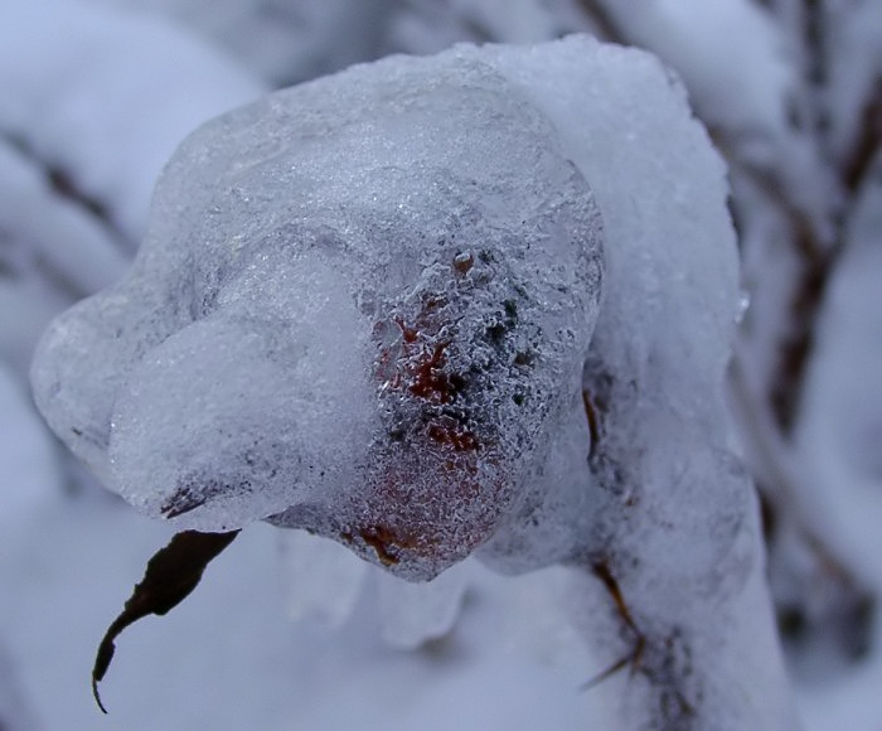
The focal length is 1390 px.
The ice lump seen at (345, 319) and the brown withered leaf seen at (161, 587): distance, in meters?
0.026
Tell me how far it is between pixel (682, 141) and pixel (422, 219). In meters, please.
0.038
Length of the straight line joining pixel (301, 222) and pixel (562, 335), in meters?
0.021
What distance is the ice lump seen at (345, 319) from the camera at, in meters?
0.100
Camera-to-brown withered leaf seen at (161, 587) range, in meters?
0.106
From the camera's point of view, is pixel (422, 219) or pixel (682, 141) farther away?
pixel (682, 141)
